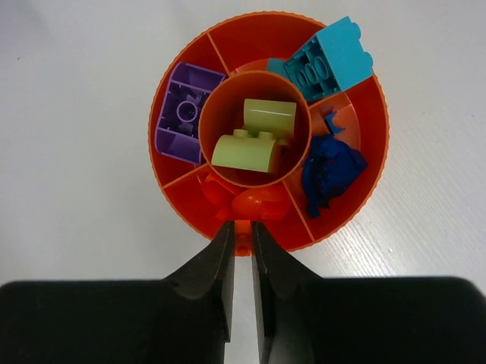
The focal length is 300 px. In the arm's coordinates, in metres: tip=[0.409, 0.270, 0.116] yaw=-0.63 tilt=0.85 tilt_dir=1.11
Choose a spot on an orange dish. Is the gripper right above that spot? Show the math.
Orange dish: at (258, 38)
Going straight down, the gripper lands at: (243, 228)
Gap right in the image: about 0.001 m
Gap up in the image: about 0.119 m
Image right, in the arm's axes = (cos(yaw), sin(yaw)) = (cos(-0.63), sin(-0.63)) = (0.808, -0.589)
Image up, in the arm's axes = (-sin(yaw), cos(yaw)) = (0.589, 0.808)
Move = gap right * image right + gap up * image up = 0.001 * (0.808, -0.589) + 0.119 * (0.589, 0.808) = (0.071, 0.096) m
Target = tip + move = (0.409, 0.270) + (0.071, 0.096) = (0.480, 0.366) m
Length of the move = sqrt(0.071^2 + 0.096^2) = 0.119 m
Lined up (within 0.02 m)? 0.119 >= 0.02, so no
